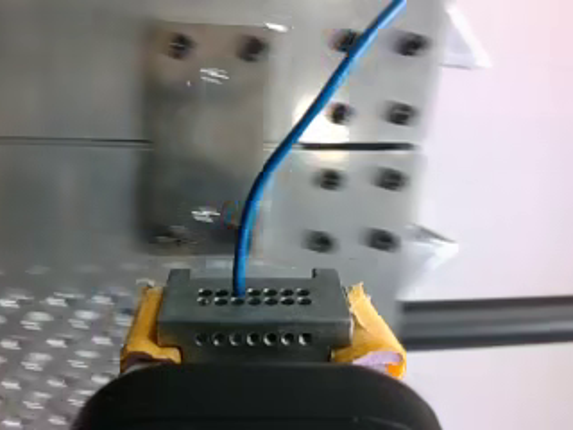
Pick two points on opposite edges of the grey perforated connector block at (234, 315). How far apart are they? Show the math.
True span ≈ 4.1 cm
Edges: (160, 315), (350, 315)
Span in pixels = 350 − 160 = 190 px
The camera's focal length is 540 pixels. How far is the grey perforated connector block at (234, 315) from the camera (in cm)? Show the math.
Depth = focal length × true span ÷ span in pixels = 540 × 4.1 ÷ 190 = 11.7 cm
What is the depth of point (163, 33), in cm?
21.9
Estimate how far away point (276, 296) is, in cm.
12.3
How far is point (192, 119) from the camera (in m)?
0.227
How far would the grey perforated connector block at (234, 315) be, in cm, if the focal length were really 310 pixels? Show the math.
Depth = focal length × true span ÷ span in pixels = 310 × 4.1 ÷ 190 = 6.7 cm
